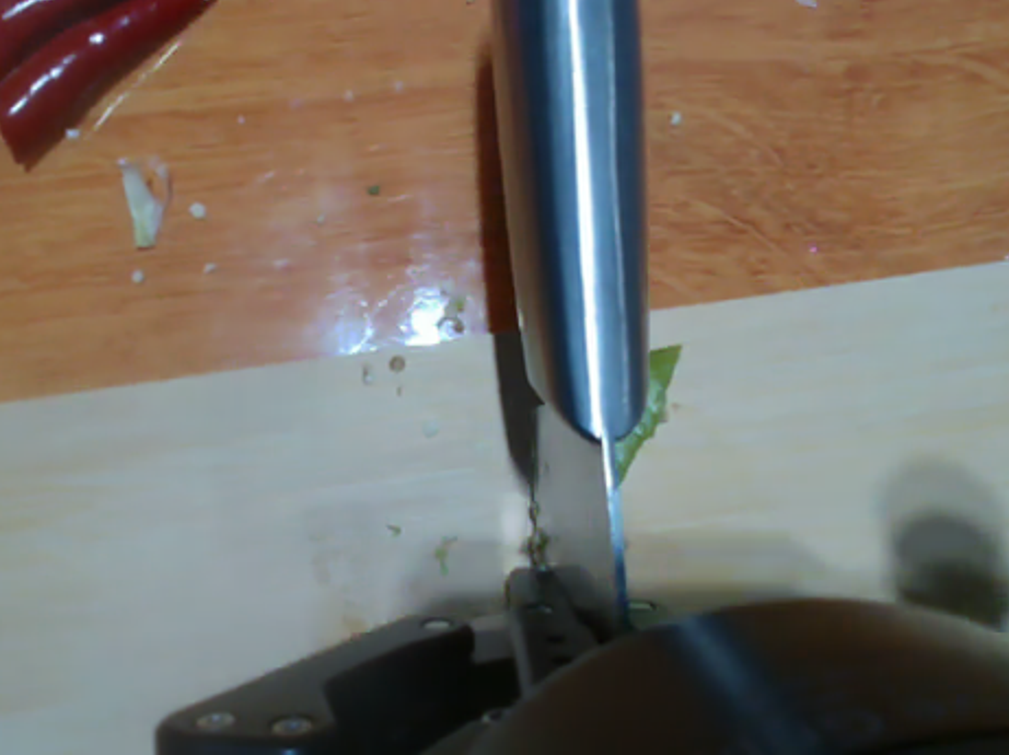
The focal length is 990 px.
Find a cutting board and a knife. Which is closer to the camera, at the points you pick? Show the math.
Cutting board: at (130, 539), depth ≈ 23.3 cm
Knife: at (567, 47), depth ≈ 15.7 cm
Comparison: 15.7 < 23.3
Answer: knife
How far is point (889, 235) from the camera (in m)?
0.250
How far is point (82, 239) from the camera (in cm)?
26.3
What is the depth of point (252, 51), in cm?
26.8
